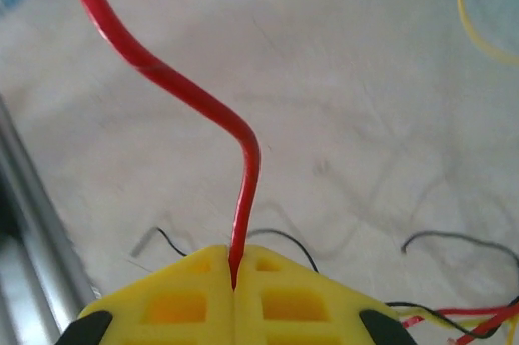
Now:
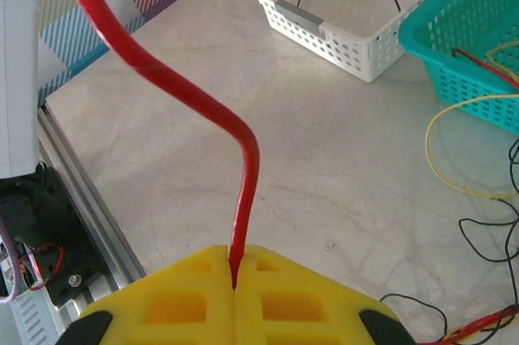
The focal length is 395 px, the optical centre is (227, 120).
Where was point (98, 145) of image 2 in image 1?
[26, 79]
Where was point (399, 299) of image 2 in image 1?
[434, 239]
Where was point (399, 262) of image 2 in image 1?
[432, 180]
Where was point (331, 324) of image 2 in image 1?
on the gripper
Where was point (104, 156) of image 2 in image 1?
[31, 91]
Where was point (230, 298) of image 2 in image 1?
on the gripper
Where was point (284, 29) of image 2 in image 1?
out of view
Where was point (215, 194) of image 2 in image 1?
[162, 117]
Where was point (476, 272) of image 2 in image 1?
out of view
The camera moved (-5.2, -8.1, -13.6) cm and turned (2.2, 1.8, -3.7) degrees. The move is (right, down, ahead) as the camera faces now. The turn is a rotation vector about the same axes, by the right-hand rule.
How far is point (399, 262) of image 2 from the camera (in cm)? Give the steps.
In image 1: (432, 180)
Lens distortion: small
With the camera's turn undone = (432, 180) rotated by (-2.2, -1.8, 3.7) degrees = (413, 207)
Parallax in y = 207 - 262 = -55 px
Pixels from centre = 207 - 120 = 87 px
Depth = (focal length · move down - pixels from centre · move ahead) / parallax = (395 · (-8.1) - 87 · (-13.6)) / (-55) = (-3199.5 - (-1183.2)) / (-55) = -2016.3 / (-55) = 36.7 cm
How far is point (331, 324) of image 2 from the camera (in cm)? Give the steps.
In image 1: it moves with the camera, so can't triangulate
Depth ≈ 6.0 cm
